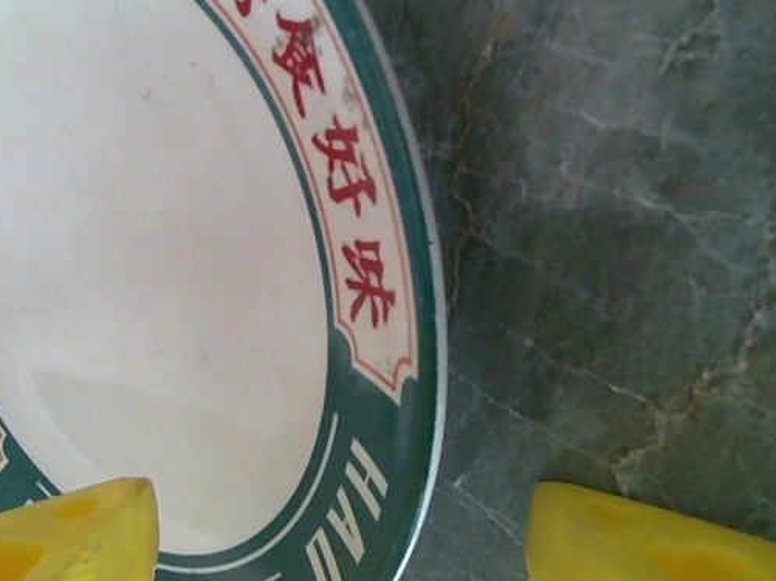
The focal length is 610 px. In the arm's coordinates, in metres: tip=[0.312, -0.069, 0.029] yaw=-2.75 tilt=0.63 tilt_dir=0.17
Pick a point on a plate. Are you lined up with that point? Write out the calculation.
Plate: at (141, 250)
Spot straight below the gripper: (394, 460)
Gap right in the picture ≈ -0.058 m
Gap up in the picture ≈ 0.030 m
Picture right, in the arm's axes = (cos(yaw), sin(yaw)) = (cos(-2.75), sin(-2.75)) = (-0.924, -0.382)
Picture up, in the arm's axes = (-sin(yaw), cos(yaw)) = (0.382, -0.924)
Move = gap right × picture right + gap up × picture up = -0.058 × (-0.924, -0.382) + 0.030 × (0.382, -0.924) = (0.065, -0.006) m
Goal = tip + move = (0.312, -0.069) + (0.065, -0.006) = (0.377, -0.075) m
Length of the move = √(0.065² + (-0.006)²) = 0.065 m
Lined up (within 0.02 m)? 0.065 ≥ 0.02, so no
